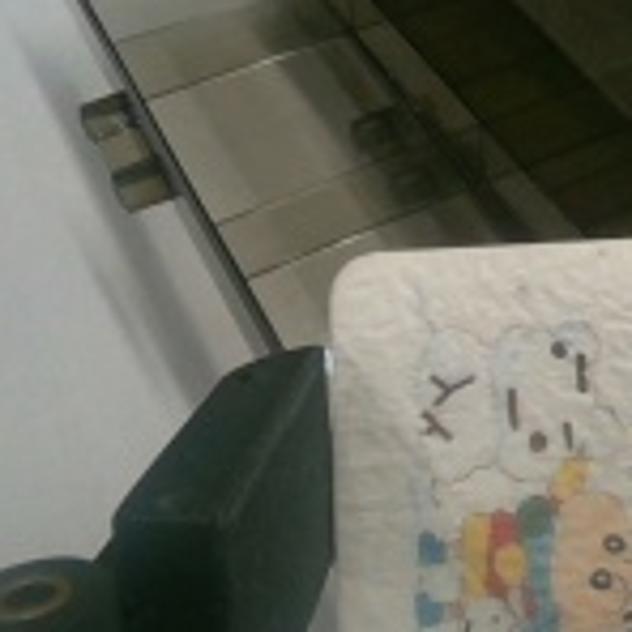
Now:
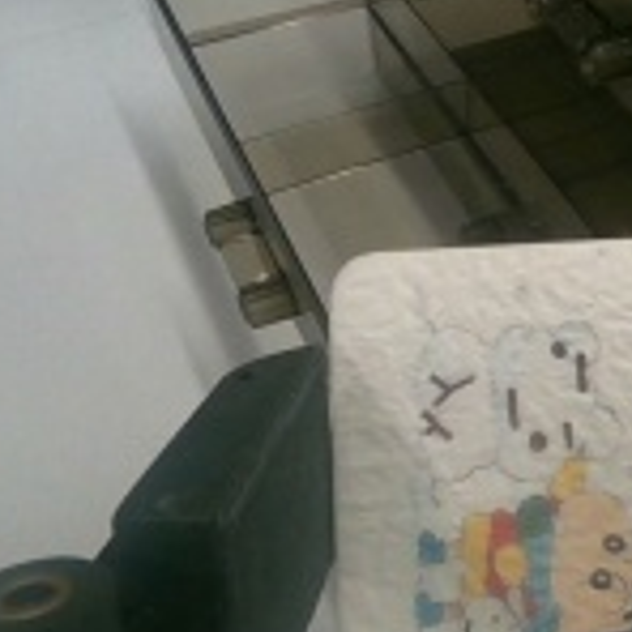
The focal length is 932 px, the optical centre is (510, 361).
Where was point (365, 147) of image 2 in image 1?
[254, 48]
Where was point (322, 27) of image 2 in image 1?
out of view
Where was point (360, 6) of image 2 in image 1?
out of view
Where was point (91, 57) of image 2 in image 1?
out of view
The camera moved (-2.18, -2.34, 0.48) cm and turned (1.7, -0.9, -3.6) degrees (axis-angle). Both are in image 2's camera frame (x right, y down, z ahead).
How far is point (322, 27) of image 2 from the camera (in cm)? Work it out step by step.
Match in image 1: out of view, so can't triangulate
Estimated depth ≈ 29.0 cm
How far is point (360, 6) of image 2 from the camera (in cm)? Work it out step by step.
Match in image 1: out of view, so can't triangulate
Estimated depth ≈ 29.3 cm
